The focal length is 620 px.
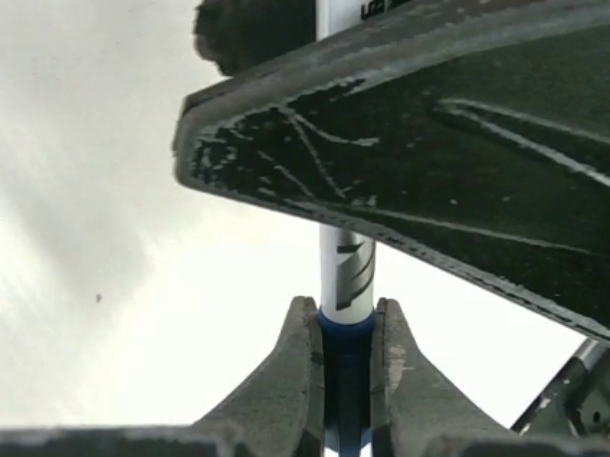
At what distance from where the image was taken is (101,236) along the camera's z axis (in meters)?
0.22

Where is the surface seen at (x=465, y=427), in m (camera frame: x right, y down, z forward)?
(0.020, 0.024, 0.074)

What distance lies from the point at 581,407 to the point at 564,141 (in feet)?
0.93

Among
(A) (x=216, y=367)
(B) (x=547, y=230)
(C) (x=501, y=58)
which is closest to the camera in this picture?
(C) (x=501, y=58)

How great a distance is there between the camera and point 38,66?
0.21m

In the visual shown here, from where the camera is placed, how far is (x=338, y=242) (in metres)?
0.10

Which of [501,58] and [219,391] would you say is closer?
[501,58]

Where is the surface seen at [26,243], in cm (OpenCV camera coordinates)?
(-8.9, 0.5, 20.8)

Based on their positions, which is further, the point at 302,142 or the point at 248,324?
the point at 248,324

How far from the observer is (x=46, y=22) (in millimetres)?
211

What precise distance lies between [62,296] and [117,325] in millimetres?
20

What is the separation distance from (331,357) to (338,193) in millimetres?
31

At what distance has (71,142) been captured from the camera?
0.702ft

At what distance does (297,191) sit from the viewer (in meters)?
0.09

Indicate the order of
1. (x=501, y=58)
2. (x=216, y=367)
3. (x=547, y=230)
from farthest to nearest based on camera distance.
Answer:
(x=216, y=367) > (x=547, y=230) > (x=501, y=58)

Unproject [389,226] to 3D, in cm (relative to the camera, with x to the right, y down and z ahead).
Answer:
(1.3, 0.0, 9.1)

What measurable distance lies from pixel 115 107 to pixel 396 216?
0.509 ft

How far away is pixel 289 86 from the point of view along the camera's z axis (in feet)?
0.25

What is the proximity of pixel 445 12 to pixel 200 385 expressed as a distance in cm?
18.9

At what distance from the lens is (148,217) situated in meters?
0.23

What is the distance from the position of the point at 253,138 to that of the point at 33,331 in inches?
6.14

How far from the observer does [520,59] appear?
7.3cm

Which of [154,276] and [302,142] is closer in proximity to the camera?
[302,142]
